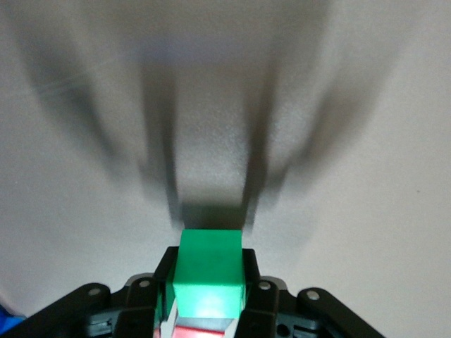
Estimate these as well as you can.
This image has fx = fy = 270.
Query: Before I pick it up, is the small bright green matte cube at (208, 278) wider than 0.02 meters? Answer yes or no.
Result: yes
